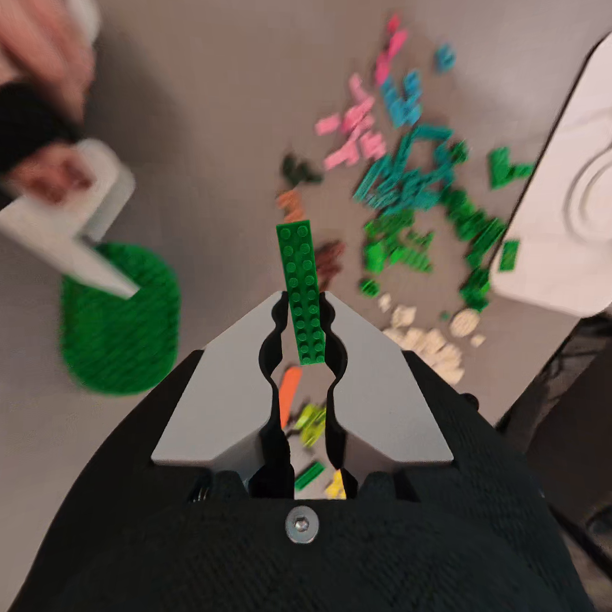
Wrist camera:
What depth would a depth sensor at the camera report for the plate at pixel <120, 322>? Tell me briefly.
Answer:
Depth: 0.178 meters.
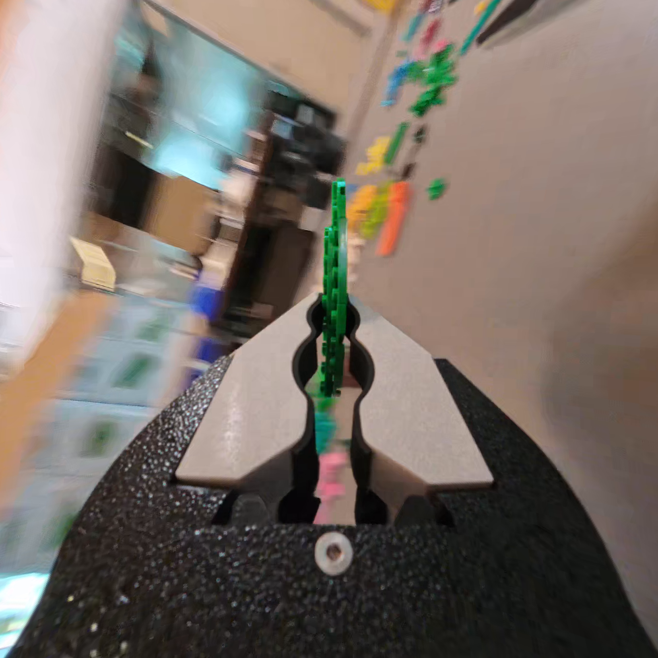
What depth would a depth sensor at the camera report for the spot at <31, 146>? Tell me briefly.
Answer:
Depth: 3.085 meters.
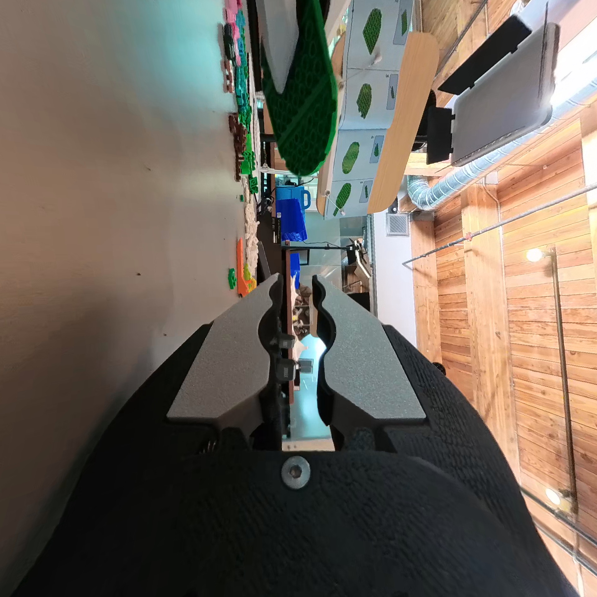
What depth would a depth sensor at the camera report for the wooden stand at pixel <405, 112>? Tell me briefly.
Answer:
Depth: 0.537 meters.
